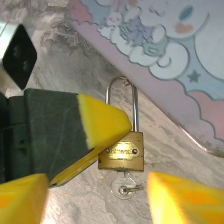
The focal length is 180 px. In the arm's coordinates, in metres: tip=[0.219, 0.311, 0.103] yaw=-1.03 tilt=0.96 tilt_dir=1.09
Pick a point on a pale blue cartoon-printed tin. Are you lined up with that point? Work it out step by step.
Pale blue cartoon-printed tin: at (207, 70)
Where the gripper would land if lowered straight down: (156, 177)
Error right in the image: about 0.058 m
Error up in the image: about 0.049 m
Image right, in the arm's axes = (cos(yaw), sin(yaw)) = (cos(-1.03), sin(-1.03)) = (0.515, -0.857)
Image up, in the arm's axes = (-sin(yaw), cos(yaw)) = (0.857, 0.515)
Move = error right * image right + error up * image up = 0.058 * (0.515, -0.857) + 0.049 * (0.857, 0.515) = (0.072, -0.024) m
Target = tip + move = (0.219, 0.311) + (0.072, -0.024) = (0.291, 0.287) m
Length of the move = sqrt(0.072^2 + (-0.024)^2) = 0.076 m
Lined up (within 0.02 m)? 0.076 >= 0.02, so no
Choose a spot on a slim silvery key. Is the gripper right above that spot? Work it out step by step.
Slim silvery key: at (124, 186)
Where the gripper would land if lowered straight down: (156, 177)
Error right in the image: about -0.033 m
Error up in the image: about -0.008 m
Image right, in the arm's axes = (cos(yaw), sin(yaw)) = (cos(-1.03), sin(-1.03)) = (0.515, -0.857)
Image up, in the arm's axes = (-sin(yaw), cos(yaw)) = (0.857, 0.515)
Move = error right * image right + error up * image up = -0.033 * (0.515, -0.857) + (-0.008) * (0.857, 0.515) = (-0.024, 0.024) m
Target = tip + move = (0.219, 0.311) + (-0.024, 0.024) = (0.195, 0.335) m
Length of the move = sqrt((-0.024)^2 + 0.024^2) = 0.034 m
Lined up (within 0.02 m)? 0.034 >= 0.02, so no
